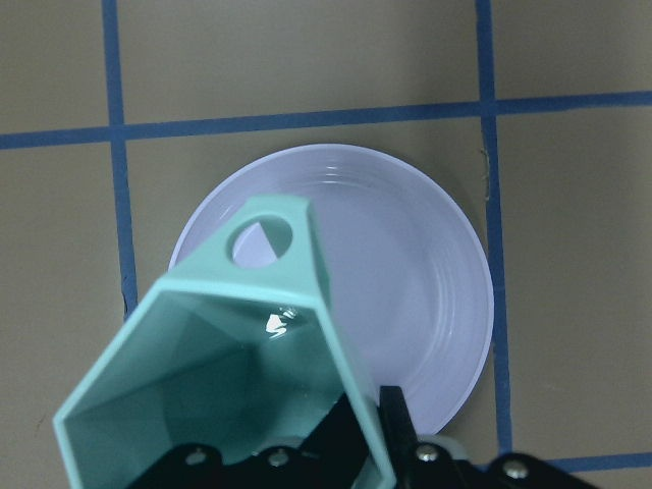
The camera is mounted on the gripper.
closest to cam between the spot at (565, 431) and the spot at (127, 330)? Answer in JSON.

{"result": "spot at (127, 330)"}

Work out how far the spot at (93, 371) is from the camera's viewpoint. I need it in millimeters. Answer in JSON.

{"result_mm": 133}

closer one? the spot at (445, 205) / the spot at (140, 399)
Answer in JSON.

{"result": "spot at (140, 399)"}

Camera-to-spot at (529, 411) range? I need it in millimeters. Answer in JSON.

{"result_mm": 313}

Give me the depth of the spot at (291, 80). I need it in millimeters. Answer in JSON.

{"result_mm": 303}

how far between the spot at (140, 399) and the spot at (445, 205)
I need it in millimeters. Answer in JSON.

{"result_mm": 199}

